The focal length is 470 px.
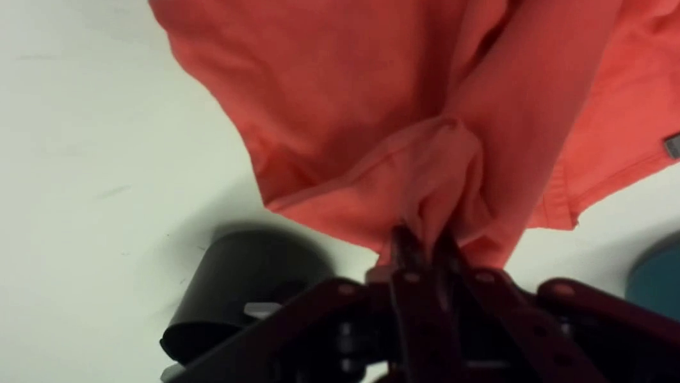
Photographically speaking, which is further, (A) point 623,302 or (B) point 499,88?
(B) point 499,88

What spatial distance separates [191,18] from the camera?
7.89 inches

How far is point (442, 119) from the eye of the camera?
0.177 meters

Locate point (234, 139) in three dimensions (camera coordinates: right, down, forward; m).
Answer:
(-0.068, -0.033, 0.300)

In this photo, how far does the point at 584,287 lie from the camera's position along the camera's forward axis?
12.0 cm

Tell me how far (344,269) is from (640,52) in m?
0.243

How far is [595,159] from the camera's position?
26.3cm

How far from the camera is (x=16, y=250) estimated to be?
0.421 meters

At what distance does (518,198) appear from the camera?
0.562 ft

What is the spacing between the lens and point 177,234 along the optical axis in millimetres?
376

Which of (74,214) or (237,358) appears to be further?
(74,214)

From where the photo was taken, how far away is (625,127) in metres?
0.248

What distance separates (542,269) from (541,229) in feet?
0.143

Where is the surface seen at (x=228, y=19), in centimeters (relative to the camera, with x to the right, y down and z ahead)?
(-4.7, -7.3, 19.9)

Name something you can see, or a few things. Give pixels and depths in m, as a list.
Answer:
- sweatshirt [328,63]: 0.196 m

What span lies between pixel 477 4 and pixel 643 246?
231 mm

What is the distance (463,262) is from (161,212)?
0.926 ft

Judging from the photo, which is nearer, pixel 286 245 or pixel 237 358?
pixel 237 358
